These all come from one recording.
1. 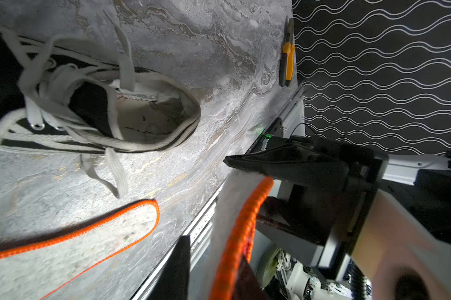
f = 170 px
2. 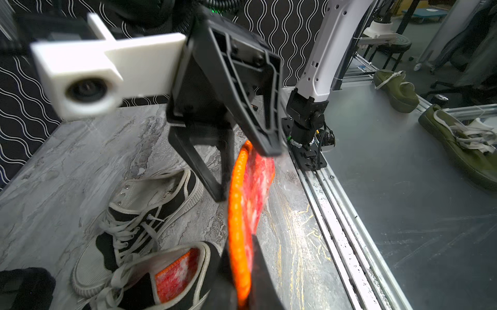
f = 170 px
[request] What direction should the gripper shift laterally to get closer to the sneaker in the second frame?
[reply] Left
